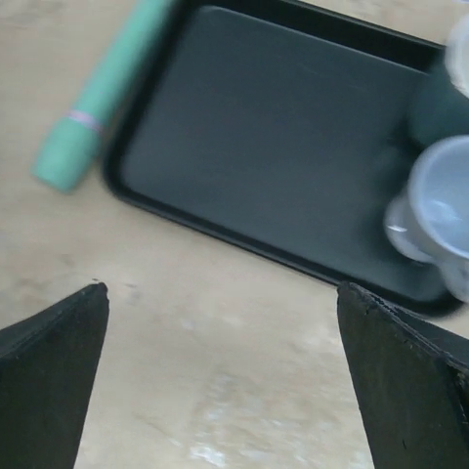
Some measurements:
The camera is staying still. Which way should the dark teal cup move so it's centred from side to side in the photo?
left

Relative to the black tray near <262, 147>, tell me if the dark teal cup is right or left in the image.
right

